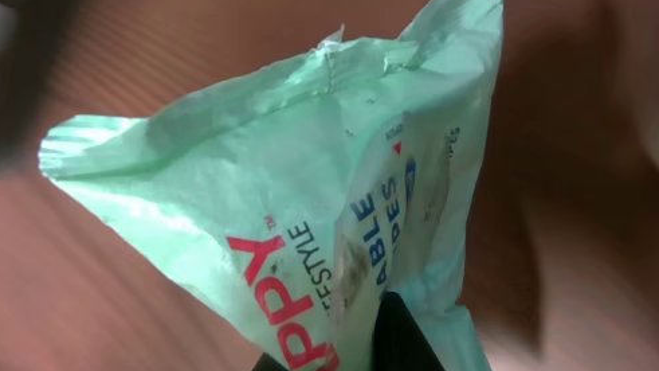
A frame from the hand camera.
Between the spot at pixel (6,4) and the spot at pixel (165,71), which is at greater depth? the spot at pixel (6,4)
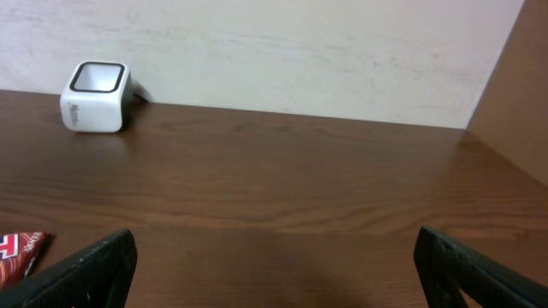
Between the spot at pixel (50,265) and the spot at pixel (56,205), which is at greater depth? the spot at pixel (56,205)
